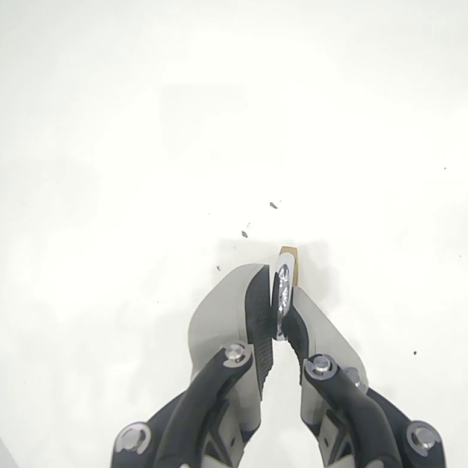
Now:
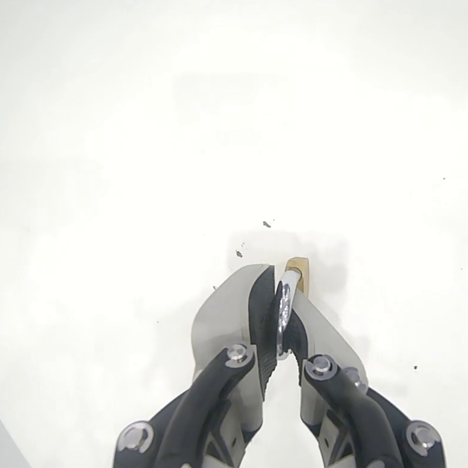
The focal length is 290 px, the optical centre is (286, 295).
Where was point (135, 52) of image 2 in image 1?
[144, 29]
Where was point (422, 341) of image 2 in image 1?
[420, 328]
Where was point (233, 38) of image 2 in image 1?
[243, 21]
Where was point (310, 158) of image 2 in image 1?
[316, 143]
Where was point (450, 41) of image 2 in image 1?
[451, 38]
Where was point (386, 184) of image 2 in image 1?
[389, 171]
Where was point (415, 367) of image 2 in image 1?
[413, 354]
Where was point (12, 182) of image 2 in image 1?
[6, 154]
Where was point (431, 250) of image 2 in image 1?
[431, 238]
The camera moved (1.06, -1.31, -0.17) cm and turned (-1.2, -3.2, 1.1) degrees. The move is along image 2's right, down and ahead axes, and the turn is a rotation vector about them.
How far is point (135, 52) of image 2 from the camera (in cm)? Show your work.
In image 1: (144, 29)
Lens distortion: too large to triangulate
Depth ~ 14.8 cm
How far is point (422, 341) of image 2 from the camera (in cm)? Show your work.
In image 1: (420, 328)
Lens distortion: small
Corrected for the turn = (420, 328) rotated by (1.2, 3.2, -1.1) degrees = (440, 320)
Parallax in y = 320 - 341 = -21 px
Pixels from centre = 320 - 295 = 25 px
Depth = (focal length * move down - pixels from centre * move ahead) / parallax = (290 * (-1.31) - 25 * (-0.17)) / (-21) = (-379.9 - (-4.25)) / (-21) = -375.65 / (-21) = 17.9 cm
